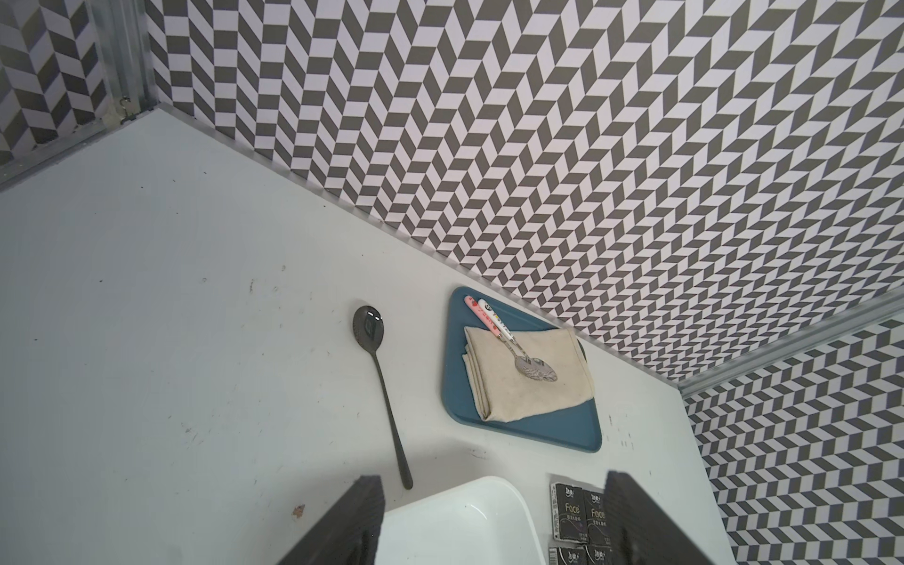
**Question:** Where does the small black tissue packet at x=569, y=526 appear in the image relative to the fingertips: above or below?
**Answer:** below

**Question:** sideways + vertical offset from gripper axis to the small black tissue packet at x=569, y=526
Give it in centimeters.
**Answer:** right by 12.9 centimeters, down by 35.9 centimeters

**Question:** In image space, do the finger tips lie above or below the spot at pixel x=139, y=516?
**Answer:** above

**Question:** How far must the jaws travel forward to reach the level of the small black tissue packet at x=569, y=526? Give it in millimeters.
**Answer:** about 184 millimeters

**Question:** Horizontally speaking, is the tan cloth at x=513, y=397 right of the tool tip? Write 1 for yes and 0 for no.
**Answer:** 1

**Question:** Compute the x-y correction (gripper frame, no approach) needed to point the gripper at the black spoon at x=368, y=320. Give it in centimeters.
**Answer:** left by 13.5 centimeters, down by 12.6 centimeters

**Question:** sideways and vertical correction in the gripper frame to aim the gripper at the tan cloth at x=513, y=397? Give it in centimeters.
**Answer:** right by 6.2 centimeters, down by 25.3 centimeters

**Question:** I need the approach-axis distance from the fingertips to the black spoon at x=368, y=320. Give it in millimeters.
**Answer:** about 294 millimeters

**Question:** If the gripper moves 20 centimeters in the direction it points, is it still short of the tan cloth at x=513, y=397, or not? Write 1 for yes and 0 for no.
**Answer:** 1

